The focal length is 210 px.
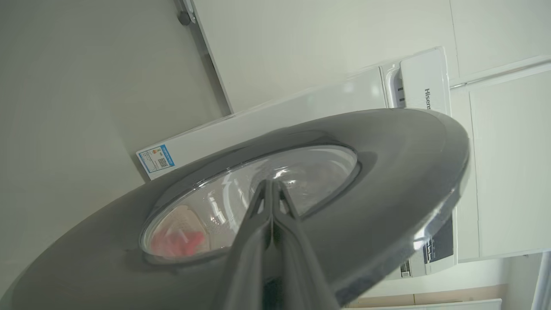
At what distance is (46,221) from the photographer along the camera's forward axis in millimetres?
402

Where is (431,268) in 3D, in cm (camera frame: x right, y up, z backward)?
(37.1, -28.2, -50.0)

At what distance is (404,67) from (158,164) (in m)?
0.60

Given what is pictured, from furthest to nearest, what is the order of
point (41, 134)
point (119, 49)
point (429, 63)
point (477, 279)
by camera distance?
point (477, 279), point (119, 49), point (41, 134), point (429, 63)

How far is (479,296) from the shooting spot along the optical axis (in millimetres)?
1125

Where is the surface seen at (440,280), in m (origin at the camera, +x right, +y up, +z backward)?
(0.926, -0.735, -1.174)

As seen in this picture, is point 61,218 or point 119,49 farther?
point 119,49

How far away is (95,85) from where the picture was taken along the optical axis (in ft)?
1.96

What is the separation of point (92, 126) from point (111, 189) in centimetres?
17.6

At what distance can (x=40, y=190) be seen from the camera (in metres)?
0.41

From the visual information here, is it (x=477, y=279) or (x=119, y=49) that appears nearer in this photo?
(x=119, y=49)

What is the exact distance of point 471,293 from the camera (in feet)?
3.72

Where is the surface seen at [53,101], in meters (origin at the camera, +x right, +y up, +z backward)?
(-0.533, 0.120, -0.481)

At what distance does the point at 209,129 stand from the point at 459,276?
4.991 feet

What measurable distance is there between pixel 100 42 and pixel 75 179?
459mm

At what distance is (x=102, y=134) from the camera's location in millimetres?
576

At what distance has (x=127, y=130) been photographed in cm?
65.1

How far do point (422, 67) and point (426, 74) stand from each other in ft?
0.04

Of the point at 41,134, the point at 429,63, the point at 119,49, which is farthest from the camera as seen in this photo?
the point at 119,49

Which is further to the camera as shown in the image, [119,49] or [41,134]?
[119,49]

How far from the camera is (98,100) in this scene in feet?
1.95

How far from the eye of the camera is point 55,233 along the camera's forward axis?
0.41 meters

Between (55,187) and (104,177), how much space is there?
0.11 meters
